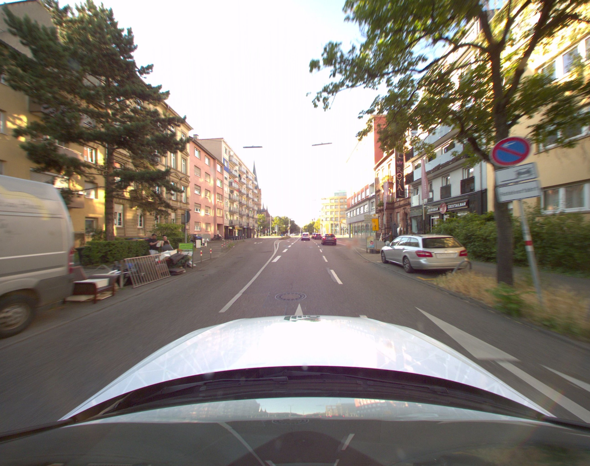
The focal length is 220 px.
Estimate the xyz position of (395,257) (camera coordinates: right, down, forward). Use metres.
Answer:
(4.34, 1.13, 9.89)

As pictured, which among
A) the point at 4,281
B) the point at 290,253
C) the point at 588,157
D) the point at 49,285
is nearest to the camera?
the point at 4,281

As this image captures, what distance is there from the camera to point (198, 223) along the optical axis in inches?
1382

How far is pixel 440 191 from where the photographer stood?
70.5ft

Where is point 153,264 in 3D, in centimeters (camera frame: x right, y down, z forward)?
(-534, 119, 808)

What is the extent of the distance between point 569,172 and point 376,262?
8.79m

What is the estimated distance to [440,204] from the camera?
835 inches

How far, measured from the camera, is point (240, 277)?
8204mm

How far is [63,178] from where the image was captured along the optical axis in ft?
41.3

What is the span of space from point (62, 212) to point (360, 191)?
1990 inches

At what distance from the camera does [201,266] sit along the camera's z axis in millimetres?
11568

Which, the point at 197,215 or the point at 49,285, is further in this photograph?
the point at 197,215

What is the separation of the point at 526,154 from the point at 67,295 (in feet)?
31.9

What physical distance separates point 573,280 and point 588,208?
4976 millimetres

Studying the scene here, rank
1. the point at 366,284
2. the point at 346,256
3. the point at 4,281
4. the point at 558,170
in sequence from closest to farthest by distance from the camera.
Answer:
the point at 4,281 → the point at 366,284 → the point at 558,170 → the point at 346,256

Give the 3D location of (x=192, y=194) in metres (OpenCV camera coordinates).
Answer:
(-16.02, -5.48, 33.11)

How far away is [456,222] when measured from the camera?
47.2ft

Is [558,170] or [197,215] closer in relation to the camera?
[558,170]

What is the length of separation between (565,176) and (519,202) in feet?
7.37

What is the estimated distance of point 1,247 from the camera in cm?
353

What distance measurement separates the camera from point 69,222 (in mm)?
4631

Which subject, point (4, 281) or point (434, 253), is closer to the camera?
point (4, 281)

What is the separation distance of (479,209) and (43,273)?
22.2 m
